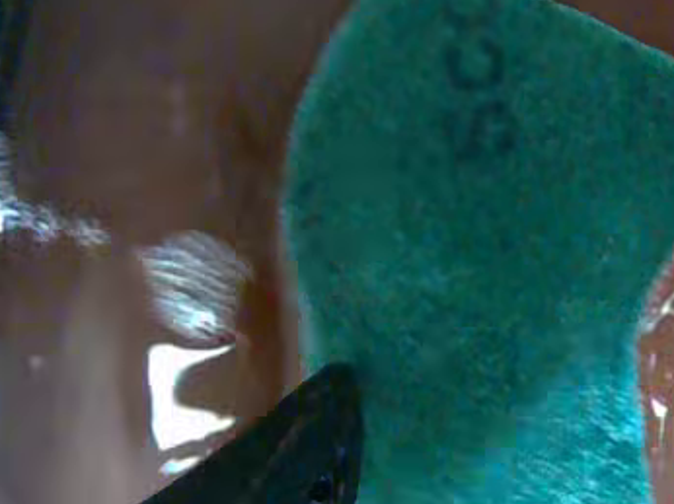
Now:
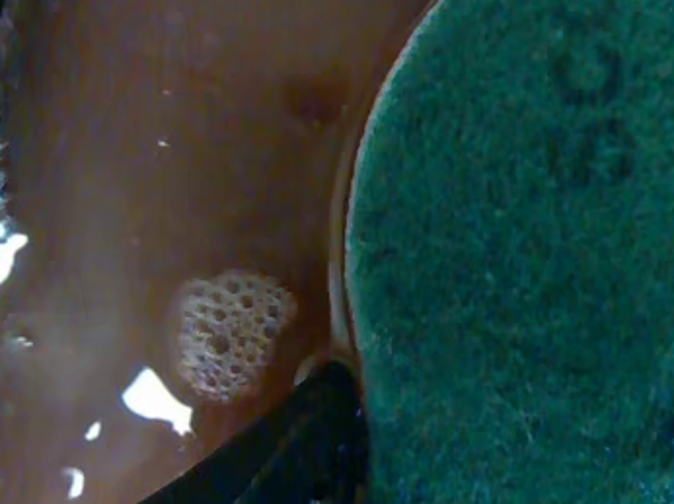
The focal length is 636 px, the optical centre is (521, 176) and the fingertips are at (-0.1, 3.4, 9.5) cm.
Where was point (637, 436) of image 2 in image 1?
[533, 376]
